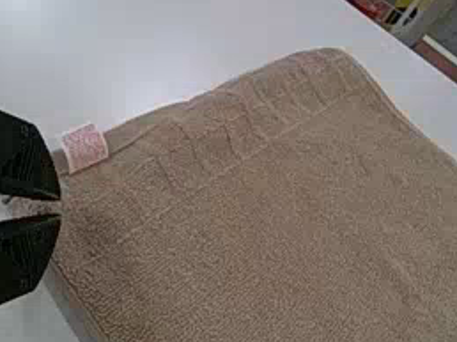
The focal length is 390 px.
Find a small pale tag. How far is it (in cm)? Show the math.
Location: (84, 142)
Edge pixels: (66, 154), (104, 139)
Apparent size = √((104 − 66)² + (154 − 139)²) = 41 px
Real size ≈ 2.7 cm
Distance from the camera = focal length × real size ÷ apparent size = 390 × 2.7 ÷ 41 = 25.7 cm
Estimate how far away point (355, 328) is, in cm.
22.7
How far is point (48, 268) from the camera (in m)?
0.205
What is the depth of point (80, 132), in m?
0.253
